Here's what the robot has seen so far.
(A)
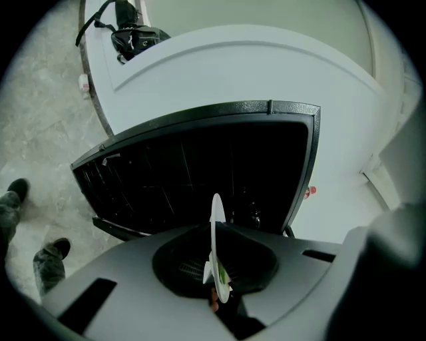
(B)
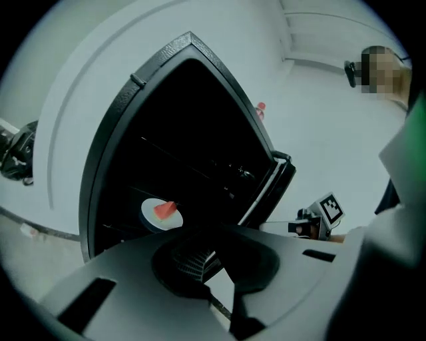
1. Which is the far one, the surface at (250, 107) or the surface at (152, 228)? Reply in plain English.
It would be the surface at (152, 228).
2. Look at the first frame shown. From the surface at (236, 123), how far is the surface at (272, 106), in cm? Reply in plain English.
Roughly 6.8 centimeters in a straight line.
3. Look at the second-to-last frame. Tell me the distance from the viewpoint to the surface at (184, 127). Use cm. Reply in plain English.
Depth: 15.9 centimeters.
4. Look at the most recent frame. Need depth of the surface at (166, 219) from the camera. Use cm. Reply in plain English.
Depth: 29.5 centimeters.
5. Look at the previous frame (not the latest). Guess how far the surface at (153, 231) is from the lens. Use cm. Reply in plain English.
35.0 centimeters.
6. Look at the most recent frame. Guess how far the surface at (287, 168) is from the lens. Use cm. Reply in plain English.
Depth: 26.9 centimeters.
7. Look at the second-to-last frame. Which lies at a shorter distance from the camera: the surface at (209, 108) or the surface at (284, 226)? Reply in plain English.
the surface at (209, 108)
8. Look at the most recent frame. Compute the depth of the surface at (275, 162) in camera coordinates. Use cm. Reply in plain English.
Estimated at 29.3 centimeters.
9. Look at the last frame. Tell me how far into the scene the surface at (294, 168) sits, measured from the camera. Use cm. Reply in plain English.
The surface at (294, 168) sits about 26.3 centimeters away.
